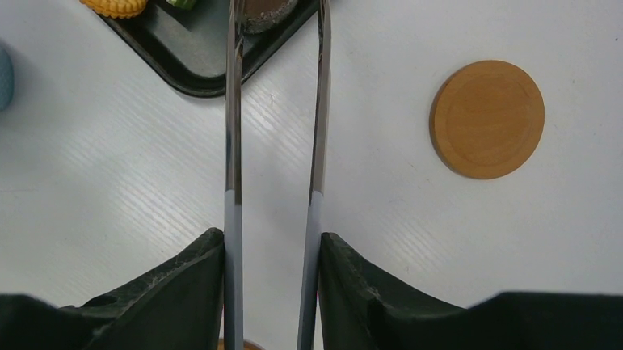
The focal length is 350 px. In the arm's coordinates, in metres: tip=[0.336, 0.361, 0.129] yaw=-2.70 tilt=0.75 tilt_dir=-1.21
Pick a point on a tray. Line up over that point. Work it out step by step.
Tray: pixel (174, 36)
Where the gripper would land: (263, 197)
Offset right in the picture ~ -0.063 m
Offset up in the picture ~ 0.114 m
Picture right, in the arm's axes = (cos(yaw), sin(yaw)) = (cos(-2.70), sin(-2.70)) = (-0.904, -0.427)
Picture up, in the arm's axes = (-sin(yaw), cos(yaw)) = (0.427, -0.904)
Move = offset right * picture right + offset up * picture up = -0.063 * (-0.904, -0.427) + 0.114 * (0.427, -0.904) = (0.106, -0.076) m
Target = tip + move = (0.336, 0.361) + (0.106, -0.076) = (0.442, 0.285) m
Distance to move = sqrt(0.106**2 + (-0.076)**2) = 0.130 m
Lined up to begin with (within 0.02 m)? 0.130 >= 0.02, so no
